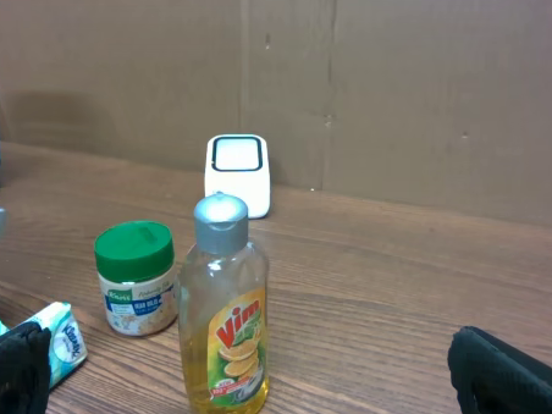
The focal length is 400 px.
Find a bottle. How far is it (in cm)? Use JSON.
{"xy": [222, 275], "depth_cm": 22.8}
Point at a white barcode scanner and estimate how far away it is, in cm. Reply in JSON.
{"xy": [236, 158], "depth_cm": 57.3}
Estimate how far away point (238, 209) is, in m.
0.22
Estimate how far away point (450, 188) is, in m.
0.57
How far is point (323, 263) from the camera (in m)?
0.46
